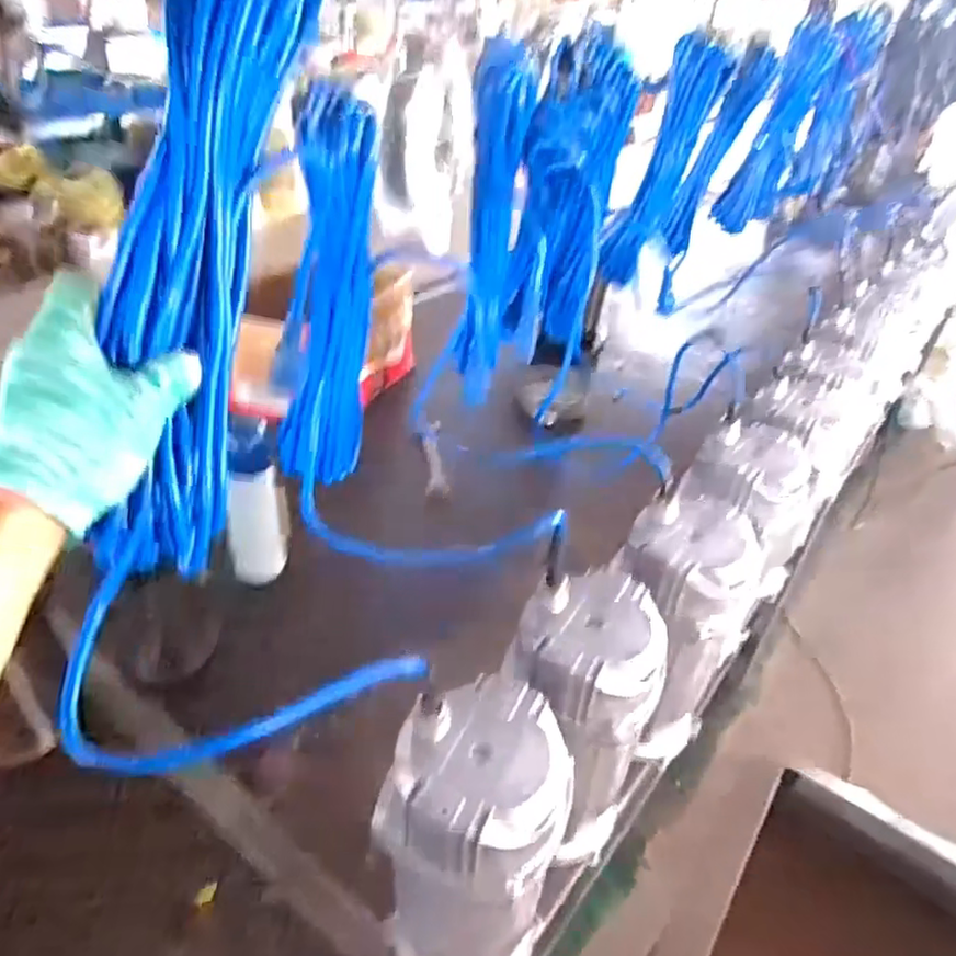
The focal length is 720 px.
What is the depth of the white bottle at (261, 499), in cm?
92.3
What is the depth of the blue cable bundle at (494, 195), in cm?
79.4
